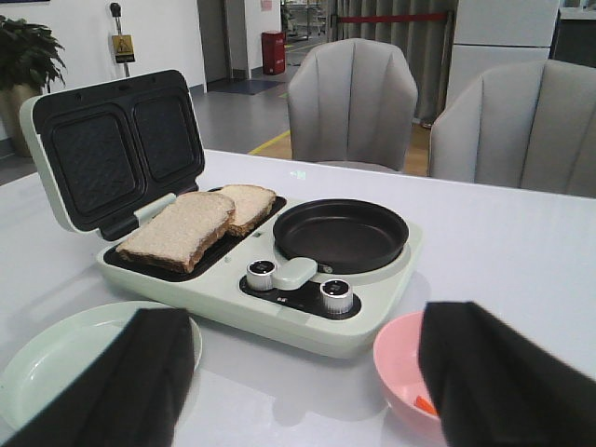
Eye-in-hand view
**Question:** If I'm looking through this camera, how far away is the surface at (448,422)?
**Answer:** From the viewpoint of this photo, the surface at (448,422) is 8.7 cm away.

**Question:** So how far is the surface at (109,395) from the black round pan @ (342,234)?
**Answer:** Between the surface at (109,395) and the black round pan @ (342,234), the distance is 52.1 cm.

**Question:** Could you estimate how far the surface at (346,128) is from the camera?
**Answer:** The depth at the surface at (346,128) is 184.5 cm.

